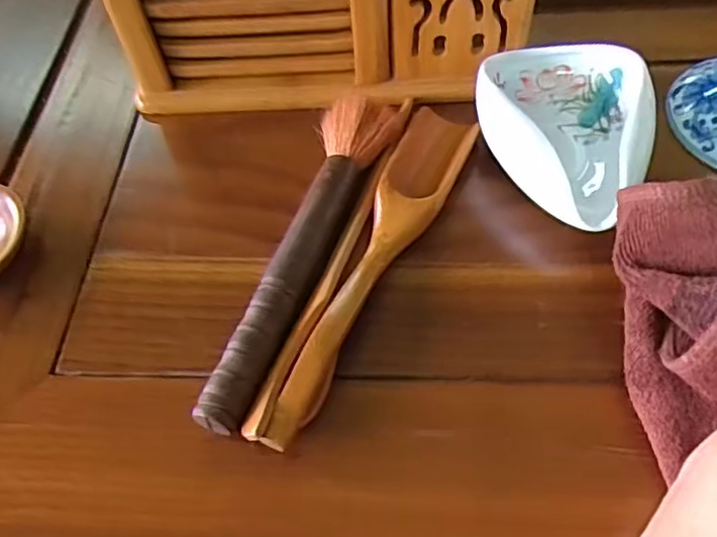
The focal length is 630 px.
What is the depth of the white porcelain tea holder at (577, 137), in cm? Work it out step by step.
Endpoints: (585, 43), (584, 231)
Actual size ≈ 8.0 cm
Size in pixels = √((585 - 584)² + (231 - 43)²) = 188 px
Distance = focal length · actual size / size in pixels = 630 · 8.0 / 188 = 26.8 cm
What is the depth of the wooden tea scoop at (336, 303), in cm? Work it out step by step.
Endpoints: (455, 107), (268, 447)
Actual size ≈ 15.5 cm
Size in pixels = √((455 - 268)² + (447 - 107)²) = 388 px
Distance = focal length · actual size / size in pixels = 630 · 15.5 / 388 = 25.2 cm
